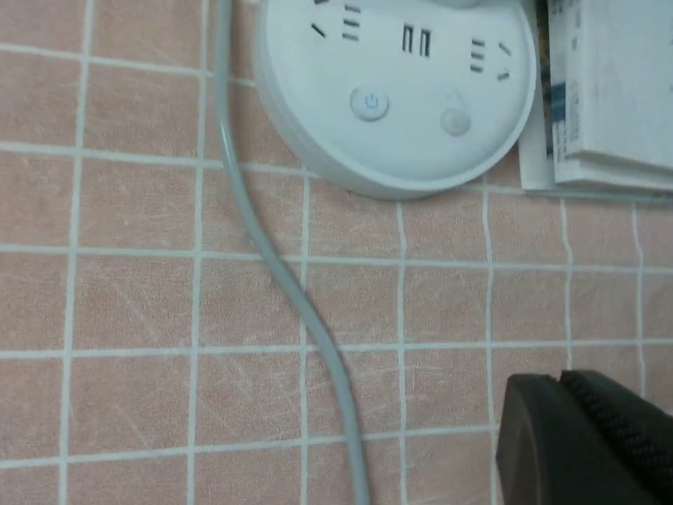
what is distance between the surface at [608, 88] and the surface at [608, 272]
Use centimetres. 9.9 cm.
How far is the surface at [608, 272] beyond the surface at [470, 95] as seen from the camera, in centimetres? 5.4 cm.
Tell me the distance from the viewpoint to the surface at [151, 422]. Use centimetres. 25.6 cm.
